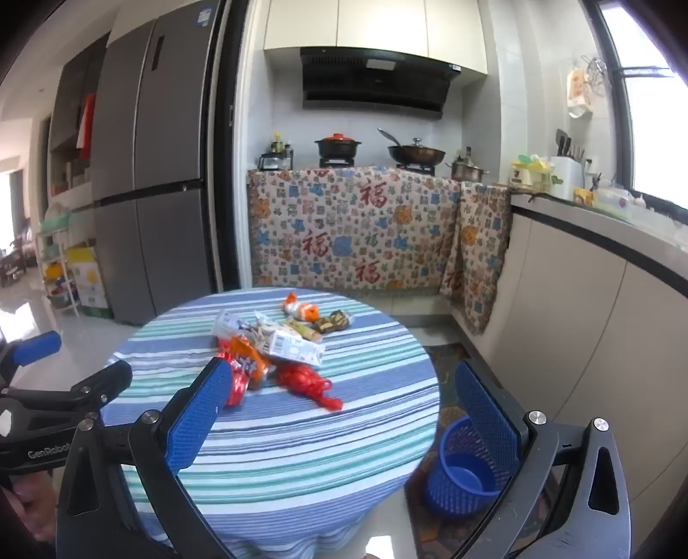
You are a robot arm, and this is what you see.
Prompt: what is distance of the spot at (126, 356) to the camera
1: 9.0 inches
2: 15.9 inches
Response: 2

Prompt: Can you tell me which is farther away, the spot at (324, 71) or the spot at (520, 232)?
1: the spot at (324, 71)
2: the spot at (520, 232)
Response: 1

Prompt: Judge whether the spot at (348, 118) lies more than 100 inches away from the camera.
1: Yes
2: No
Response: 2

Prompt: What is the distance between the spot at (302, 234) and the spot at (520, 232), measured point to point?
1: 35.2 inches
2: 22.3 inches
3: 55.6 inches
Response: 1

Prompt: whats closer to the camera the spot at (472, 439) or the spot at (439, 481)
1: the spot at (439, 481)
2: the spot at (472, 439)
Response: 1

